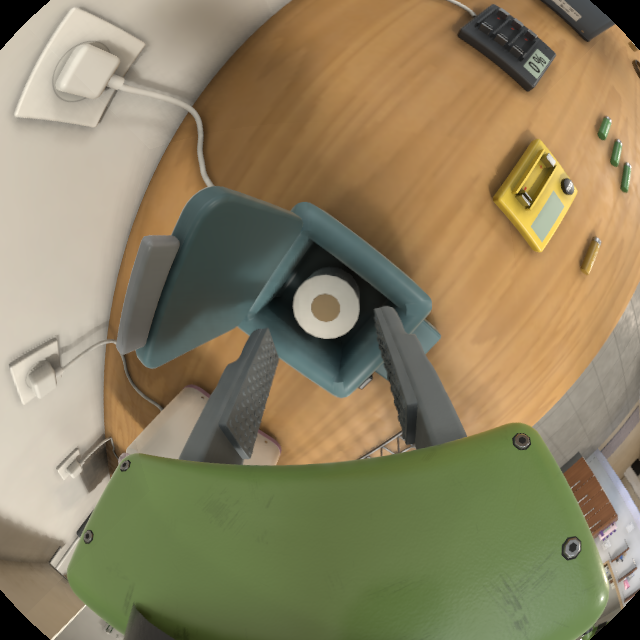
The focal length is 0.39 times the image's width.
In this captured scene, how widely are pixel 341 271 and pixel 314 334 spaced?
0.055 m

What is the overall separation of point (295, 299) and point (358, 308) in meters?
0.047

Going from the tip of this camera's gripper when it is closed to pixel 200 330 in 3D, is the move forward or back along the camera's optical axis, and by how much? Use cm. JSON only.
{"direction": "back", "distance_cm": 2.3}

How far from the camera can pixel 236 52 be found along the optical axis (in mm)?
156

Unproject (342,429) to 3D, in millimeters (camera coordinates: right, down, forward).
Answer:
(28, 138, 297)

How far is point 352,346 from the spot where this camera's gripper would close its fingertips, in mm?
73

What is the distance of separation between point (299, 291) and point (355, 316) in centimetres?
4.5

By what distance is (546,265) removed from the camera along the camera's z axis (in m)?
0.191

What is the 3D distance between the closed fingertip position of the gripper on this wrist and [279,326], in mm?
60

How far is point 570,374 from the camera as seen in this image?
0.732ft

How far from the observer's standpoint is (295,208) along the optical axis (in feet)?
0.511

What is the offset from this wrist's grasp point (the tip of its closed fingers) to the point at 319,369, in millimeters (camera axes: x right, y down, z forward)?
(-3, 33, 46)

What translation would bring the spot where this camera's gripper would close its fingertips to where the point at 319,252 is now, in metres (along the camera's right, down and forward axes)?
(-0.003, -0.063, 0.065)

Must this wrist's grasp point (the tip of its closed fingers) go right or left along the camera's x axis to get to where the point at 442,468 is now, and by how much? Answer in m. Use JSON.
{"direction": "right", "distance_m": 0.019}

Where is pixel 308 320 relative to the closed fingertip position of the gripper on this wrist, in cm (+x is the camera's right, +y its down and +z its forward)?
(-1.1, -0.4, 4.4)

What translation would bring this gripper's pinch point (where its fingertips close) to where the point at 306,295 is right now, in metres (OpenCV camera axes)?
(-0.012, -0.023, 0.038)

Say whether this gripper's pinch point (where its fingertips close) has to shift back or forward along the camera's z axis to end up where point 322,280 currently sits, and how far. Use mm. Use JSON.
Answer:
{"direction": "forward", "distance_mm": 32}

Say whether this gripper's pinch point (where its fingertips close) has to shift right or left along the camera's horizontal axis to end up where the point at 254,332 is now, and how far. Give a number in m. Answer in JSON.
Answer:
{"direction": "left", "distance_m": 0.038}

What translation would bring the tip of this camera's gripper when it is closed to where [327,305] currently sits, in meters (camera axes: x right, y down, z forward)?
(0.003, -0.015, 0.037)

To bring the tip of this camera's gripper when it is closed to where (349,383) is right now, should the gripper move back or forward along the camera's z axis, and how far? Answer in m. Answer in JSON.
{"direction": "forward", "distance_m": 0.044}
